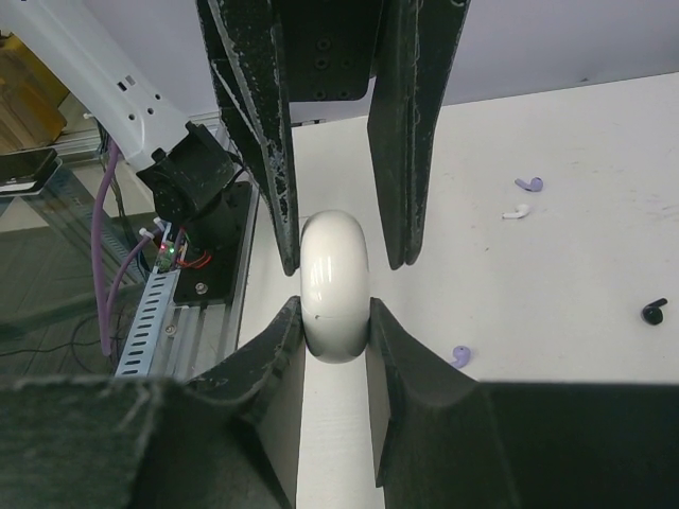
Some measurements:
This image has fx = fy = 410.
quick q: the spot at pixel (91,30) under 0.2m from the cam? No
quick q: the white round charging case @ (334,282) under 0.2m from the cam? Yes
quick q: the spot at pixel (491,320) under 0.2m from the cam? No
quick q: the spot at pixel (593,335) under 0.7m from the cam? Yes
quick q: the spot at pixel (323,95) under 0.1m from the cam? No
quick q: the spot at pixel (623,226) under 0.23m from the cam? No
